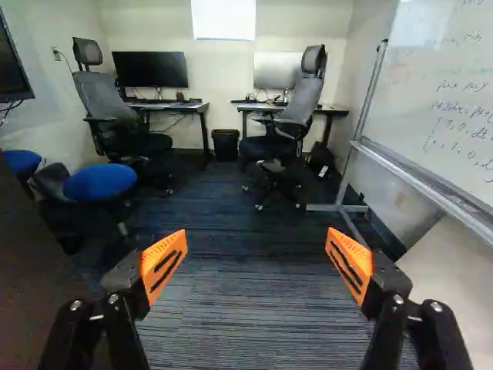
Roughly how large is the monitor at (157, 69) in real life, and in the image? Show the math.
Physical span ≈ 79.8 cm
Edges: (116, 69), (186, 69)
Span in pixels = 186 - 116 = 70 px
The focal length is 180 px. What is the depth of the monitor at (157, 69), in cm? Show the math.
Distance from the camera = focal length × physical span / span in pixels = 180 × 79.8 / 70 = 205.2 cm
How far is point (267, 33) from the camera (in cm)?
203.7
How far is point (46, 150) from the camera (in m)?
1.590
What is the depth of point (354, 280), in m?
0.132
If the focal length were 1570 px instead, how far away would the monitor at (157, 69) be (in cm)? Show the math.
Distance from the camera = focal length × physical span / span in pixels = 1570 × 79.8 / 70 = 1789.8 cm
